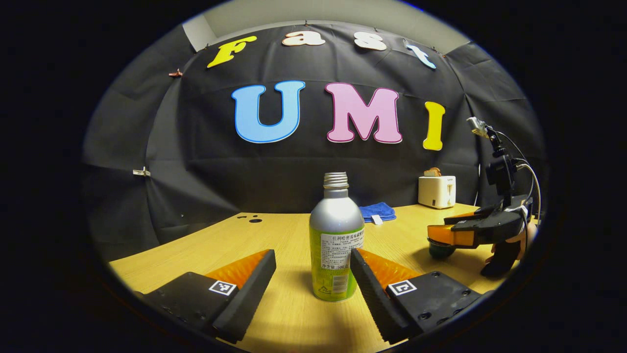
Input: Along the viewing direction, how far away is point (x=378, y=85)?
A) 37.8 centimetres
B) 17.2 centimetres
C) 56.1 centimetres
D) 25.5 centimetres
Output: C
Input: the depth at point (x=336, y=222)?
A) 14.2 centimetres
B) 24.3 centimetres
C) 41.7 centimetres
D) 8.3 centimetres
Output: A
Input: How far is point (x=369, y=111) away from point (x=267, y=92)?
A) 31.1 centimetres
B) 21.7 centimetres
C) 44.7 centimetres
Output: C
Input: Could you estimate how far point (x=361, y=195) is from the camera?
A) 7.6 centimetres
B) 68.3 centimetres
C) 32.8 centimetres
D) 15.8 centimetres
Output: B
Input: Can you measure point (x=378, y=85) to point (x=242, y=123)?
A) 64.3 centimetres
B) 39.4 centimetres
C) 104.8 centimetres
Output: A
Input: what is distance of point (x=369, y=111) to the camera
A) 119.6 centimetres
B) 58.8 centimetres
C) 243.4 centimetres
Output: B
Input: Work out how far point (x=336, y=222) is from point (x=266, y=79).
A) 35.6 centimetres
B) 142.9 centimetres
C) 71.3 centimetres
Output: C
